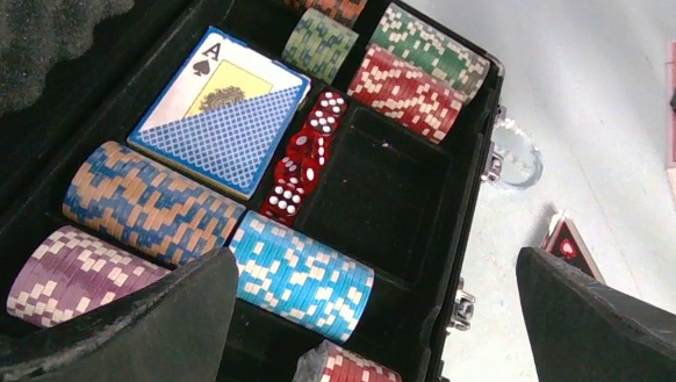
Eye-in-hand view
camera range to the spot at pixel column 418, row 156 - 33cm
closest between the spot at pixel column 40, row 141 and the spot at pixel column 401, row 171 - The spot at pixel column 40, row 141
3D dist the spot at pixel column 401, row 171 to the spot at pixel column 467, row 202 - 5cm
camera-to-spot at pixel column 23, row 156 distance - 22cm
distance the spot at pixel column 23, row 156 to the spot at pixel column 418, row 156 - 21cm
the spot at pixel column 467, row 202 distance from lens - 30cm
